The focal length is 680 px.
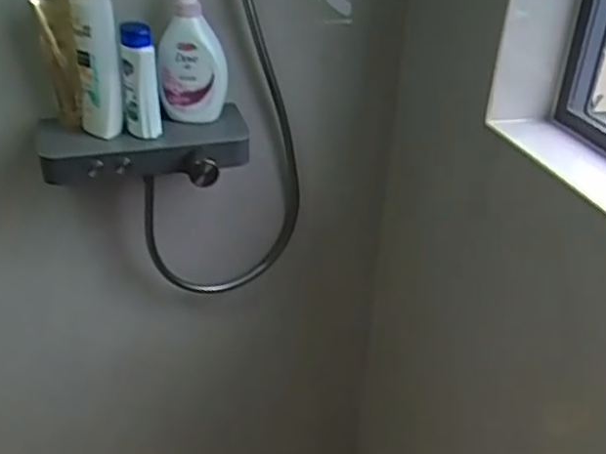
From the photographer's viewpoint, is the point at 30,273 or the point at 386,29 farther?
the point at 30,273

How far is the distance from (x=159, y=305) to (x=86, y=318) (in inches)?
5.16

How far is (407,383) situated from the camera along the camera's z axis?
1.458 metres

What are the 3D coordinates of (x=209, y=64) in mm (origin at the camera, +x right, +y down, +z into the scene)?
(-136, -235, 989)

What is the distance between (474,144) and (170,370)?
2.470ft

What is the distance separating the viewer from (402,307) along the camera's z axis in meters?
1.394

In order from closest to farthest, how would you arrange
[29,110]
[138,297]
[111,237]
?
1. [29,110]
2. [111,237]
3. [138,297]

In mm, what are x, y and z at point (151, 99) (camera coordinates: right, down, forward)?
(-216, -182, 963)

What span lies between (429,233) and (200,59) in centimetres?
70.0

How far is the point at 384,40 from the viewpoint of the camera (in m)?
1.037

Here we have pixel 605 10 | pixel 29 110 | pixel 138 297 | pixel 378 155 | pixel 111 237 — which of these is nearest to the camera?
pixel 605 10

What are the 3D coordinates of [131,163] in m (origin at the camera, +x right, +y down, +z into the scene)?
(-0.241, -0.089, 0.955)

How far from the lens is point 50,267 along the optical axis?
110.7 cm

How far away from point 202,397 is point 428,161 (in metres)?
0.663

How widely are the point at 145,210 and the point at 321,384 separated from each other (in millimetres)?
590

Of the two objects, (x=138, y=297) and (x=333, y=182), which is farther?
(x=333, y=182)

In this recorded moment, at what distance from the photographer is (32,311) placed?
1.168m

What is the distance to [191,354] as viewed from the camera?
1.321 metres

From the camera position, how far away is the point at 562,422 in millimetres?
1434

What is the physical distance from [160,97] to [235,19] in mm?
157

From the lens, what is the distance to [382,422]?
4.895 ft

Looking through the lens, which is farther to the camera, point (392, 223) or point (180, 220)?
point (392, 223)

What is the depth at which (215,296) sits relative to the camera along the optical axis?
124.1 cm
